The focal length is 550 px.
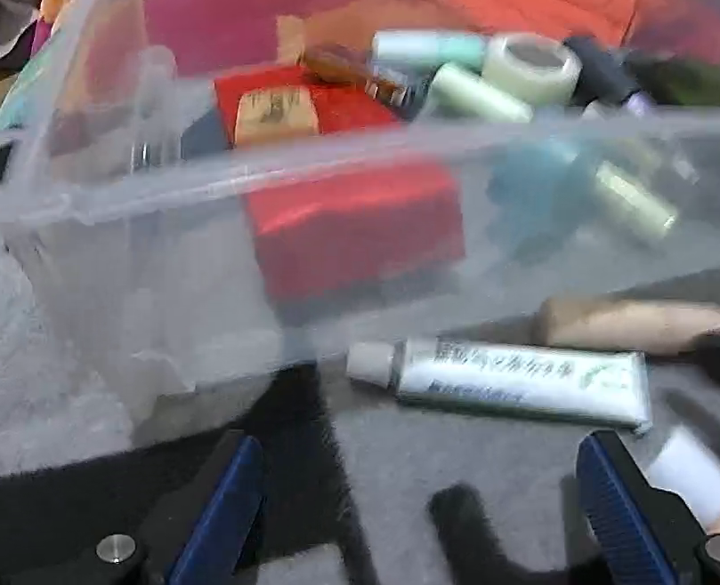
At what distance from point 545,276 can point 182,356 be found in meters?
0.10

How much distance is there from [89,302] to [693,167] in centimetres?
13.7

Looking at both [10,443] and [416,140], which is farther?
[10,443]

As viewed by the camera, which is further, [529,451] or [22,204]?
[529,451]

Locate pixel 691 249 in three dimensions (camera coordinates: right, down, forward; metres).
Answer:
(0.104, -0.014, 0.151)

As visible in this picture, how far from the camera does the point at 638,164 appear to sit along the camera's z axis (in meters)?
0.11

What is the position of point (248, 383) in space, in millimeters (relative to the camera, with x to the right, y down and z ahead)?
(-30, 24, 143)

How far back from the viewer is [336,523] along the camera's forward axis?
0.397ft

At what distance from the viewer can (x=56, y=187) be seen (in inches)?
3.13

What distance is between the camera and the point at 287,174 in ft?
0.28

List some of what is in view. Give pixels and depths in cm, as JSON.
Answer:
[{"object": "red box", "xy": [350, 214], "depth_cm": 9.9}]

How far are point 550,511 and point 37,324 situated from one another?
0.497 feet

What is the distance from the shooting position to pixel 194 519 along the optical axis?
8.3cm

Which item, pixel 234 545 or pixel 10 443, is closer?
pixel 234 545

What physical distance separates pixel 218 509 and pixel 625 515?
7.2 centimetres

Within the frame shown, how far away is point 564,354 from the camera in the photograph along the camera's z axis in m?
0.14

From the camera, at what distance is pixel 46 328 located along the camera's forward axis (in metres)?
0.14

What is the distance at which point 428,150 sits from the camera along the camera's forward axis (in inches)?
3.47
